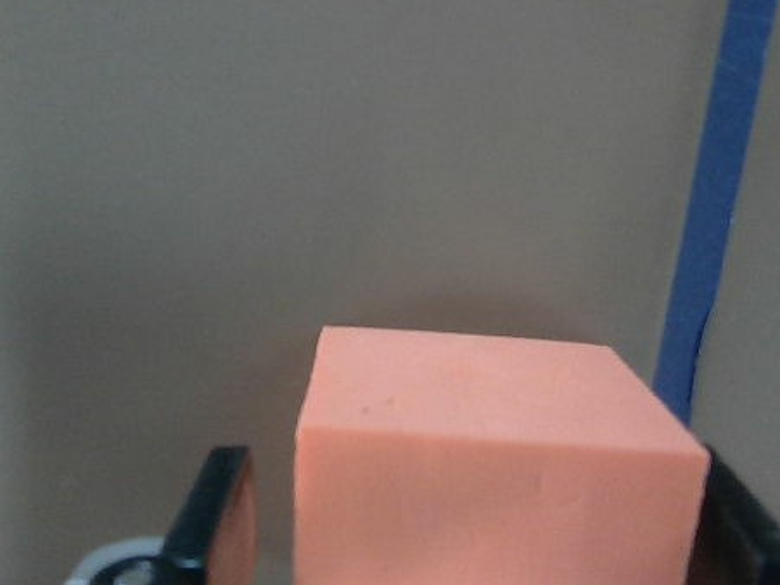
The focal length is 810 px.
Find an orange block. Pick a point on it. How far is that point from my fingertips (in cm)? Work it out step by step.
Where the fingertips would meet: pixel (460, 477), depth ≈ 15.9 cm
Orange block: pixel (500, 490), depth ≈ 11.8 cm
Ahead = object depth - fingertip depth = 11.8 - 15.9 = -4.1 cm
Right of the fingertips ≈ 0.3 cm
Down from the fingertips ≈ -0.8 cm
Straight-line distance = √(ahead² + right² + down²) = √((-4.1)² + 0.3² + (-0.8)²) = 4.2 cm
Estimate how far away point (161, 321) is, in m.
0.176
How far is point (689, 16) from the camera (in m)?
0.163
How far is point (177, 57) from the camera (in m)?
0.165
